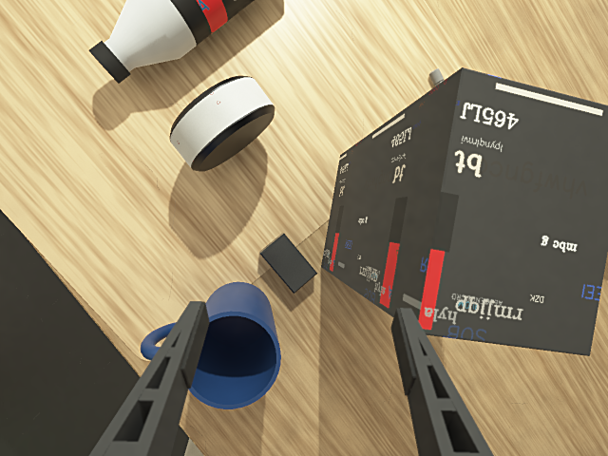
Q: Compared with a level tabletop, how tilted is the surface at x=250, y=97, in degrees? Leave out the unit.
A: 37
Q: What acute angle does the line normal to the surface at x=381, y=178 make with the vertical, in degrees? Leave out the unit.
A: 90
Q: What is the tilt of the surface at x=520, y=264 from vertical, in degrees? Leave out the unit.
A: 90
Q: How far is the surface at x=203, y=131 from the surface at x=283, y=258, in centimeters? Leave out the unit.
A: 13
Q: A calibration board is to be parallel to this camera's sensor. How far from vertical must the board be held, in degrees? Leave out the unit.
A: 81
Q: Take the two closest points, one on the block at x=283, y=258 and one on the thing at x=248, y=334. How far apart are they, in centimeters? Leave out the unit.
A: 2
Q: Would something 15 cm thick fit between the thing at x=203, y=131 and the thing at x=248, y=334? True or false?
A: false
